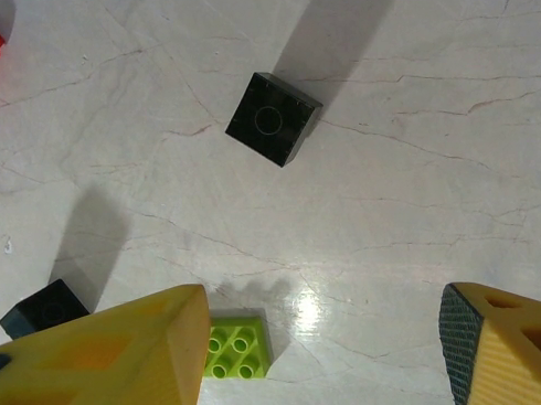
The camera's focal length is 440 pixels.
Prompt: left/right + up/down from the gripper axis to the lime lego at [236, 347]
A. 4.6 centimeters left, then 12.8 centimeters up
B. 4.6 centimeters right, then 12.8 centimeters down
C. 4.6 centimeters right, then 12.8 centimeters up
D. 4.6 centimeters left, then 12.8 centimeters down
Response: D

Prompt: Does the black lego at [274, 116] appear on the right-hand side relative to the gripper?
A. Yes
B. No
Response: B

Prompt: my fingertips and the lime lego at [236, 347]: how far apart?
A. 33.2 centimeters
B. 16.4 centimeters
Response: B

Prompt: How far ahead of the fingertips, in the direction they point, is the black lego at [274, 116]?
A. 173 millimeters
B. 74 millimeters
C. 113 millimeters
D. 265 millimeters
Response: C

